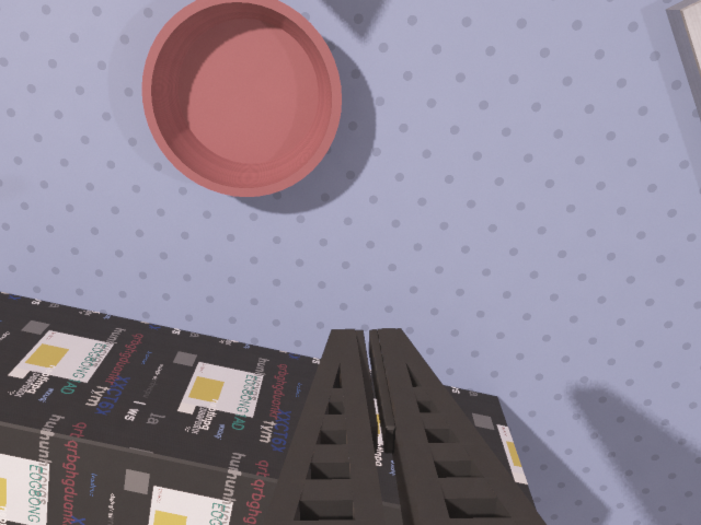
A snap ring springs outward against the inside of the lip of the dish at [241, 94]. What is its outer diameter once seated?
6cm
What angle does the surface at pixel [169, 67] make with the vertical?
23°
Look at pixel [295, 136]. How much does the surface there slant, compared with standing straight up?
89°
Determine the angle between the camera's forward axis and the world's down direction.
22°
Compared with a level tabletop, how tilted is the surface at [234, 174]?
68°
